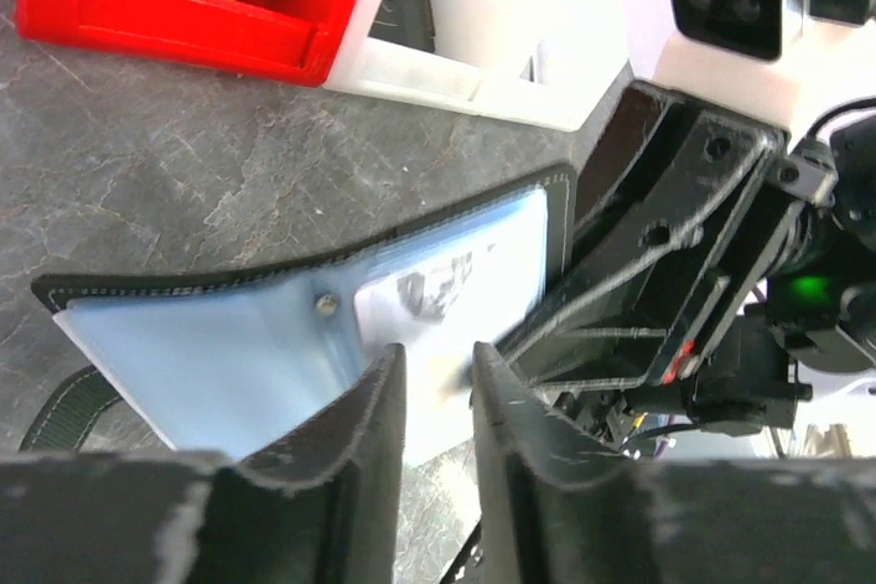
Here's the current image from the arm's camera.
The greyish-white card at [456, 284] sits 2 centimetres from the gripper's fingertips.
